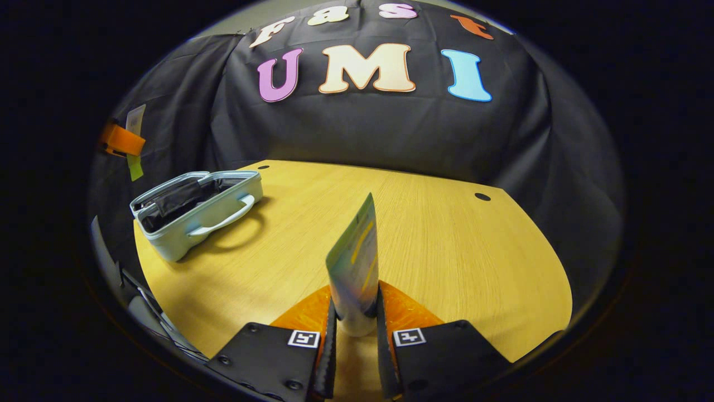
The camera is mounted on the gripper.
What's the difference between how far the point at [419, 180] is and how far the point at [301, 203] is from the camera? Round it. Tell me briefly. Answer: 17 cm more distance.
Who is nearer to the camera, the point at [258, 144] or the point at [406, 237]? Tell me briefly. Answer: The point at [406, 237].
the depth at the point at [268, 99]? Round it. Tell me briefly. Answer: Depth: 63 cm.
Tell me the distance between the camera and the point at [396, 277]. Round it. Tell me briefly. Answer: 23 cm or so.
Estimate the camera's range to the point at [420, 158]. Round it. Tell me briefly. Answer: About 61 cm from the camera.
